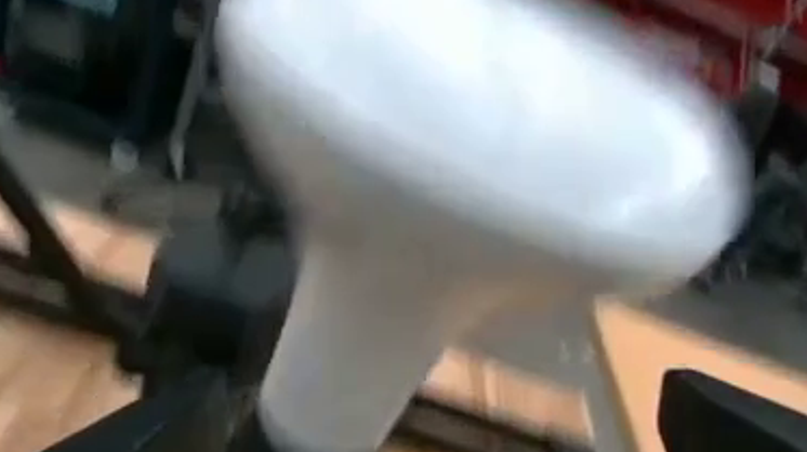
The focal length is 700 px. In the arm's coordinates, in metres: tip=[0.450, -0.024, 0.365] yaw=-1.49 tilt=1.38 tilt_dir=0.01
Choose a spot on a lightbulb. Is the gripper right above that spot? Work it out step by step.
Lightbulb: at (464, 137)
Spot straight below the gripper: (446, 389)
Offset right in the picture ≈ -0.011 m, ignoring height (the point only appears right of the landing spot because of the viewpoint)
Offset up in the picture ≈ 0.007 m
Picture right, in the arm's axes = (cos(yaw), sin(yaw)) = (cos(-1.49), sin(-1.49)) = (0.081, -0.997)
Picture up, in the arm's axes = (-sin(yaw), cos(yaw)) = (0.997, 0.081)
Move = offset right * picture right + offset up * picture up = -0.011 * (0.081, -0.997) + 0.007 * (0.997, 0.081) = (0.006, 0.012) m
Target = tip + move = (0.450, -0.024) + (0.006, 0.012) = (0.456, -0.012) m
Length of the move = sqrt(0.006^2 + 0.012^2) = 0.013 m
Lined up (within 0.02 m)? 0.013 < 0.02, so yes
